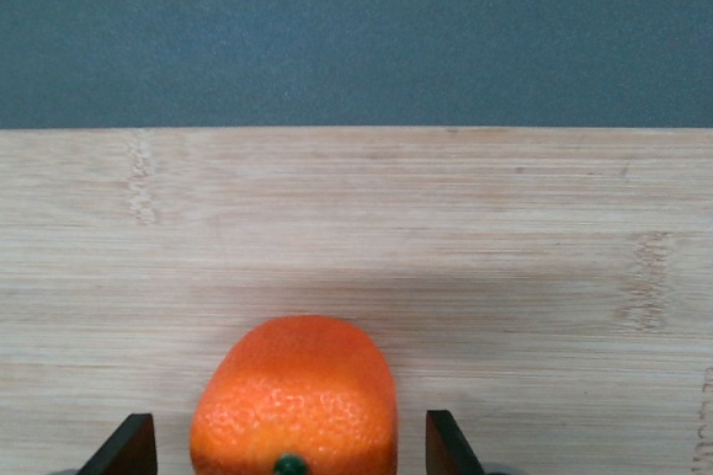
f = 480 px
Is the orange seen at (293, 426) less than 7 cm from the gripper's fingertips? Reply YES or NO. YES
